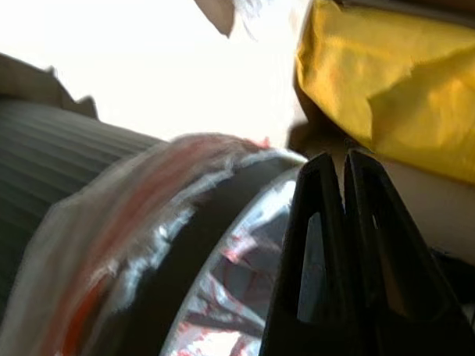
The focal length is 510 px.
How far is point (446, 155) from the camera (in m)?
0.778
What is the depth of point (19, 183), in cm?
29.1
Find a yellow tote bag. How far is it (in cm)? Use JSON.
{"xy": [414, 80], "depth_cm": 74.8}
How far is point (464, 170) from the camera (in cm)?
77.6
